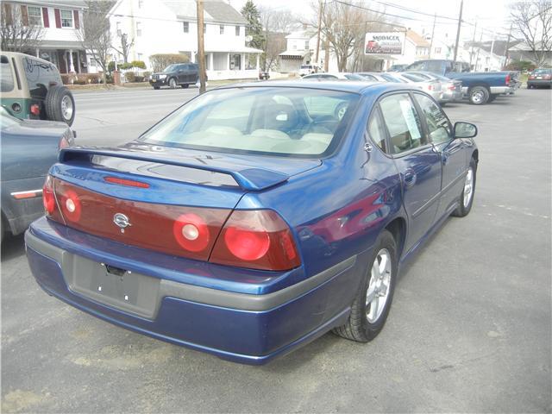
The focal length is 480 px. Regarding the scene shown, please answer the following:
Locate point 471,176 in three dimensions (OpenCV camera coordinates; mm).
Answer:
(2235, -350, 5438)

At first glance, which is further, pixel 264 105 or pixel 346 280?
pixel 264 105

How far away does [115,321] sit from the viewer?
2.35 metres

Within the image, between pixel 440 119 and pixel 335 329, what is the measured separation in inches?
96.4

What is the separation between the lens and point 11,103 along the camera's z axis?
831 centimetres

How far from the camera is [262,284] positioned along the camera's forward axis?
77.8 inches

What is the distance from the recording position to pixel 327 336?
294cm

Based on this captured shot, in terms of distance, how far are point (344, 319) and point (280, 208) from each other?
32.0 inches

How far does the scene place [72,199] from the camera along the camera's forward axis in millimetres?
2508

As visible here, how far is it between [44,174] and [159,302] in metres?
2.64

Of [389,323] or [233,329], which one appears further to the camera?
[389,323]

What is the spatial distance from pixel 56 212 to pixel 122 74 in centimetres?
3822

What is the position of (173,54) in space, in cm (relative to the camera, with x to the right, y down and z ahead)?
(-897, -1336, 4172)

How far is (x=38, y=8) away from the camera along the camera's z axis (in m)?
38.4

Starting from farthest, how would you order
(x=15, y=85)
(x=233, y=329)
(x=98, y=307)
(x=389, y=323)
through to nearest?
(x=15, y=85)
(x=389, y=323)
(x=98, y=307)
(x=233, y=329)

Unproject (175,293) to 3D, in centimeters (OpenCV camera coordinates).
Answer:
(-44, 38, 206)

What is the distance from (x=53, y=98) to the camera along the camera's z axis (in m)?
8.99

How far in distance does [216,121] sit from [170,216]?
1.27 meters

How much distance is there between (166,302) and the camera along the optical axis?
2098 mm

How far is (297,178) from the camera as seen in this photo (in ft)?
7.37

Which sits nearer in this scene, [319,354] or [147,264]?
[147,264]

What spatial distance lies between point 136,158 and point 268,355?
1171 millimetres

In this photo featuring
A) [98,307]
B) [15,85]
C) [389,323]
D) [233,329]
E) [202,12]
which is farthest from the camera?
[202,12]
